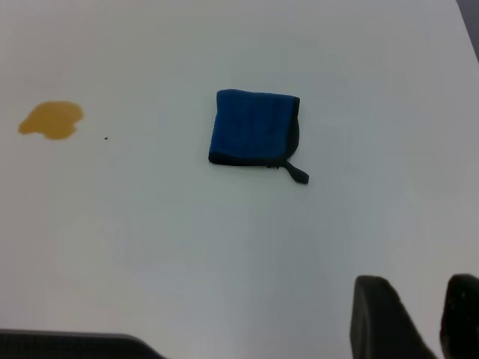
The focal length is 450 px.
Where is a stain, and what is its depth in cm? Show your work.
Location: (51, 120)
Edges: (22, 120), (80, 120)
Size in the image = 80 - 22 = 58 px
Actual size: about 7.4 cm
Depth = focal length * actual size / size in the image = 450 * 7.4 / 58 = 57.4 cm
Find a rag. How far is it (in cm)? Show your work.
Location: (253, 126)
Edges: (213, 128), (298, 140)
Size in the image = sqrt((298 - 213)^2 + (140 - 128)^2) = 86 px
Actual size: about 10.9 cm
Depth = focal length * actual size / size in the image = 450 * 10.9 / 86 = 57.0 cm
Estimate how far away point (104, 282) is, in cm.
48.4
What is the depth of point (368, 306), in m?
0.105
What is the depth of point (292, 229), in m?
0.517
